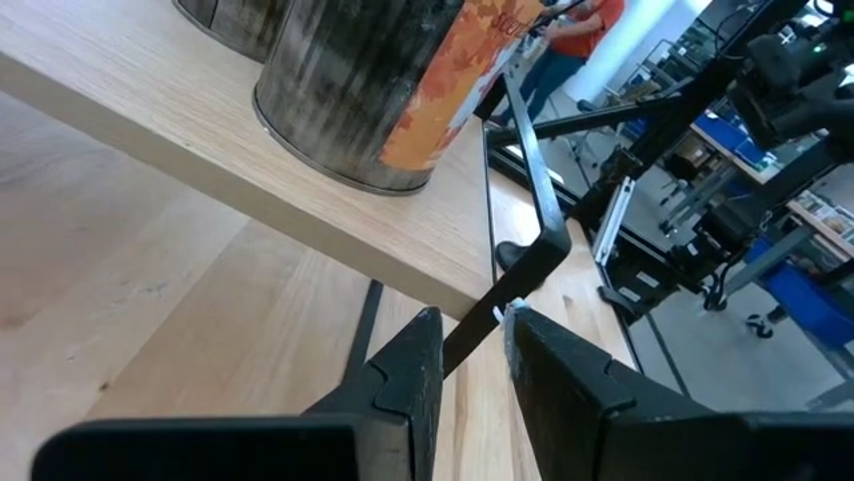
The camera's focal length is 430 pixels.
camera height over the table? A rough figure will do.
The camera is at 0.22 metres.
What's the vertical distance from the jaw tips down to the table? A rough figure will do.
The drop is 0.16 metres.
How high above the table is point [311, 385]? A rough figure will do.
Its height is 0.00 metres.
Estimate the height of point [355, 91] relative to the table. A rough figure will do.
It's 0.18 metres up.
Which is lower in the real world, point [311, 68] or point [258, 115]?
Point [258, 115] is lower.
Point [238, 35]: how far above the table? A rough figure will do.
Its height is 0.15 metres.
